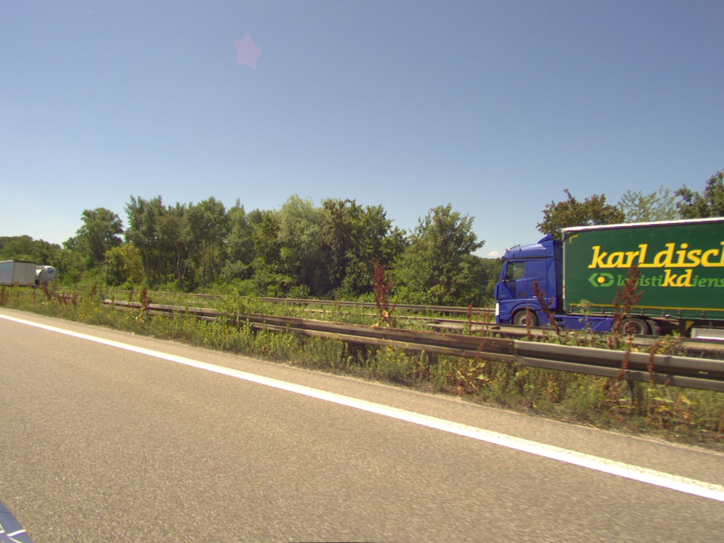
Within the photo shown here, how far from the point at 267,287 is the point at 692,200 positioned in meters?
34.1

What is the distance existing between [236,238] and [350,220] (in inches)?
745

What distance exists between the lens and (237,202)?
65.7 metres

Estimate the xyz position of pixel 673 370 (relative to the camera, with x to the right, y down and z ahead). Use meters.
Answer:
(3.15, 0.97, 4.76)

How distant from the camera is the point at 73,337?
37.4ft

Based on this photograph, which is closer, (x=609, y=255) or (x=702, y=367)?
(x=702, y=367)

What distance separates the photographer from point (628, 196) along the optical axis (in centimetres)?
2996

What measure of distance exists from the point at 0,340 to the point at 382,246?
30635 millimetres

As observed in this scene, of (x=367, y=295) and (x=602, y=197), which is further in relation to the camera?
(x=367, y=295)

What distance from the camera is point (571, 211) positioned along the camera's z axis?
1098 inches

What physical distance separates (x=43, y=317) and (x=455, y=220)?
2513 centimetres

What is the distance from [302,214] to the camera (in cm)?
4206

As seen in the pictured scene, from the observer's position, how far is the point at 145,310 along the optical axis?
12558 millimetres

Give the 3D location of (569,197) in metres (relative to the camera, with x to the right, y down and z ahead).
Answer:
(12.68, -4.38, 28.37)

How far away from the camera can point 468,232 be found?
32589mm

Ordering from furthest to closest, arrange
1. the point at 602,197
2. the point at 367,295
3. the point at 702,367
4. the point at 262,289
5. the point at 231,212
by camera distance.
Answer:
1. the point at 231,212
2. the point at 262,289
3. the point at 367,295
4. the point at 602,197
5. the point at 702,367

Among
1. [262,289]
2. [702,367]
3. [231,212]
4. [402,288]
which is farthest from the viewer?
[231,212]

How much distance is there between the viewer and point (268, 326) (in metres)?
9.08

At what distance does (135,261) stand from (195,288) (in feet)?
82.6

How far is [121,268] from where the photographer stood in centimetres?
7090

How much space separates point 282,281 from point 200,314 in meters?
33.4

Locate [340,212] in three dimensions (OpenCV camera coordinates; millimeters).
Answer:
(-1948, -5188, 40931)
